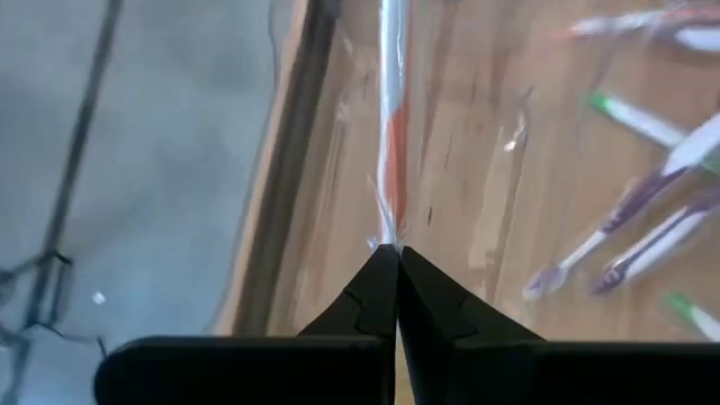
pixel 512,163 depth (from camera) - 10.4 inches
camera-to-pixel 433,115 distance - 11.1 inches
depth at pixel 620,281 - 9.5 inches
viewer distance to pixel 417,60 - 11.4 inches
